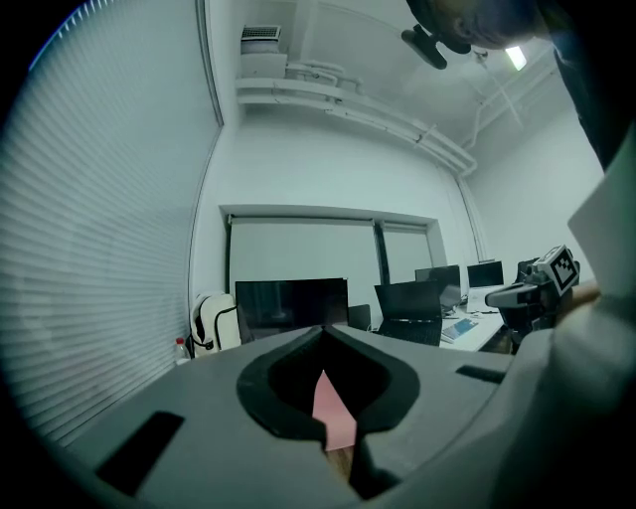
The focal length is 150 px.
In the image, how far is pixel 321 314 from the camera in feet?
2.623

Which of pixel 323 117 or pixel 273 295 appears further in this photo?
pixel 323 117

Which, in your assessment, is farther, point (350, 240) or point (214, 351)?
point (350, 240)

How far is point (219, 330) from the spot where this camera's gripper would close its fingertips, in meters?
0.670

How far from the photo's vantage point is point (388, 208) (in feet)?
4.340

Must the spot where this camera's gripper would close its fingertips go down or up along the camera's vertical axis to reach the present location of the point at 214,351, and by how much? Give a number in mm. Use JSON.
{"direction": "down", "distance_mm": 371}

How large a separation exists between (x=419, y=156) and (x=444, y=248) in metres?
1.403

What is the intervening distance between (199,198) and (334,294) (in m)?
0.958

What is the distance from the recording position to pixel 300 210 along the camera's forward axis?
1185mm

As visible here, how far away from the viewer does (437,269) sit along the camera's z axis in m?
1.025

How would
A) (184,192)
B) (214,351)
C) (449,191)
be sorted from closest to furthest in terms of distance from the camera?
1. (214,351)
2. (184,192)
3. (449,191)

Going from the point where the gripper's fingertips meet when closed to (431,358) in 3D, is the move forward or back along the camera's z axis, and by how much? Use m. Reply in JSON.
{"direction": "back", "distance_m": 0.061}

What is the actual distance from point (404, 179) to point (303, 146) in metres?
1.180

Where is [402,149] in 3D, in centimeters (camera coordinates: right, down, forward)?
(116.3, -141.7, 166.1)

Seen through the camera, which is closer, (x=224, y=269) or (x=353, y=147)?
(x=224, y=269)

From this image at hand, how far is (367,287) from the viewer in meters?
1.273

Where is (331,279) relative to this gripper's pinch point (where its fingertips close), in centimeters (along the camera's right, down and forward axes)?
(6.7, 10.0, 72.8)

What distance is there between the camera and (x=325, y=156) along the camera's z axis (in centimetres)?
129.4

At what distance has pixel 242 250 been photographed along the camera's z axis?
110.2cm

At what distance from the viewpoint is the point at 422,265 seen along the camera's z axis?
60.24 inches

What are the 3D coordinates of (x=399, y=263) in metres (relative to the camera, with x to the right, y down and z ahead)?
(0.857, 0.116, 1.458)

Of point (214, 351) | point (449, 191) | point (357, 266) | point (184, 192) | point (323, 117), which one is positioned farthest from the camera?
point (449, 191)

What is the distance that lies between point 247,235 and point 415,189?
1.852 metres

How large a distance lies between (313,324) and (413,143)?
7.591 ft

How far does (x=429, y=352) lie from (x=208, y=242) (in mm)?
1081

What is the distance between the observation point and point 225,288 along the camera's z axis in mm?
1083

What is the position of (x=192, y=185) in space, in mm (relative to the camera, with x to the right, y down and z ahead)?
(-676, -364, 629)
